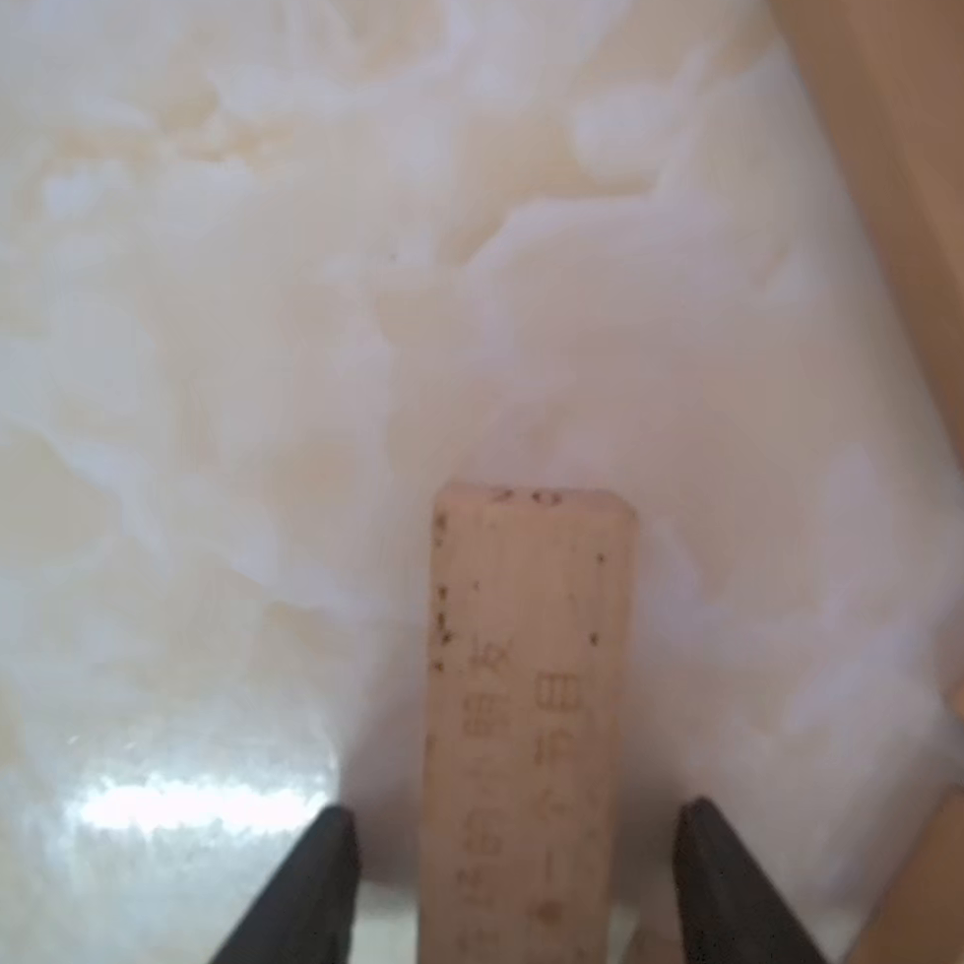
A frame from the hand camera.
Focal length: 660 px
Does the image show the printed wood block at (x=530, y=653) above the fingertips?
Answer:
Yes.
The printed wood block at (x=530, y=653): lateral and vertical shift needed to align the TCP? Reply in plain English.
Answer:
Jog 2 mm right and 36 mm up.
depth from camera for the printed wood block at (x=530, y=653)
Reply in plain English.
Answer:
Approximately 77 mm.
